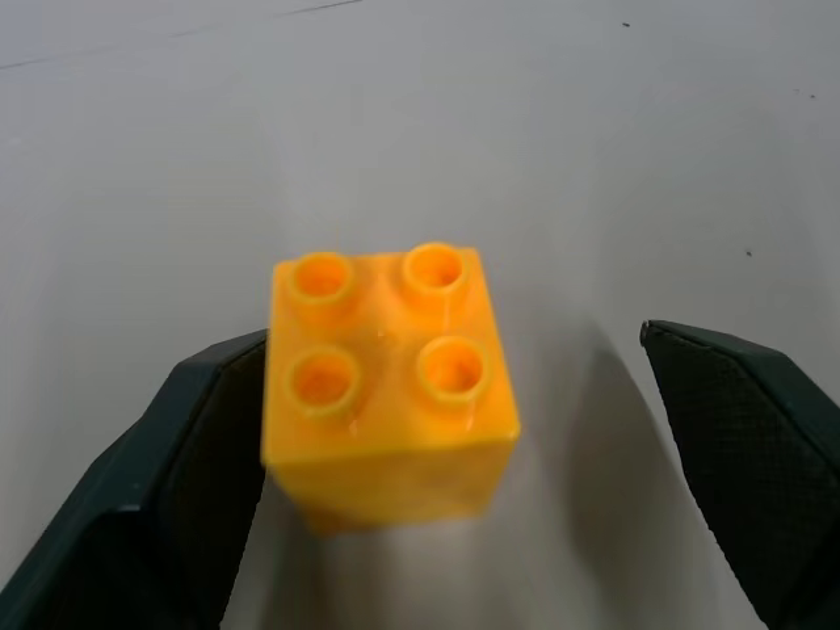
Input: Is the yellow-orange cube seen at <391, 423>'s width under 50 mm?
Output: Yes.
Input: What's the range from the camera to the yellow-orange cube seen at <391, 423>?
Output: ~7.0 cm.
